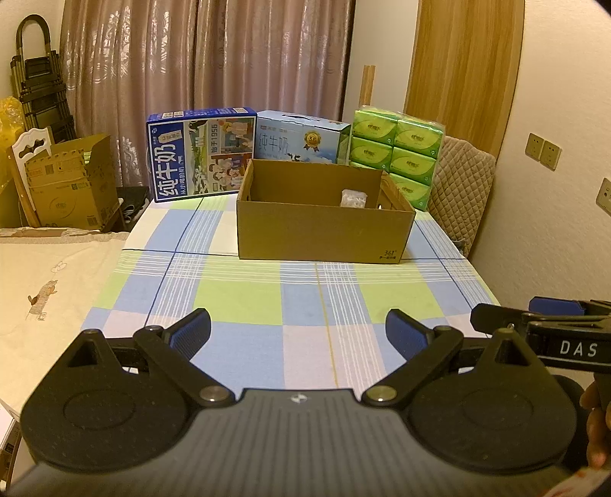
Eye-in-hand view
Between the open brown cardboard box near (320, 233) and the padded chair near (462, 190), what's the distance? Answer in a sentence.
distance from the open brown cardboard box near (320, 233) to the padded chair near (462, 190) is roughly 745 mm
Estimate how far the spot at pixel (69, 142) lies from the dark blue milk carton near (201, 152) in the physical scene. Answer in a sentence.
distance from the dark blue milk carton near (201, 152) to the spot at pixel (69, 142) is roughly 973 mm
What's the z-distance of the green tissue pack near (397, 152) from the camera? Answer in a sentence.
In camera coordinates, the green tissue pack near (397, 152) has a depth of 742 mm.
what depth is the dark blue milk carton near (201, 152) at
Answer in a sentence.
The estimated depth of the dark blue milk carton near (201, 152) from the camera is 661 mm.
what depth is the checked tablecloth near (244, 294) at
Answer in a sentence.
The checked tablecloth near (244, 294) sits 475 mm from the camera.
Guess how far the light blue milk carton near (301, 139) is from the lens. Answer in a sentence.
Seen from the camera, the light blue milk carton near (301, 139) lies at a depth of 722 mm.
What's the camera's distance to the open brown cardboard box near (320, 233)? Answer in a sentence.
The scene depth at the open brown cardboard box near (320, 233) is 520 mm.
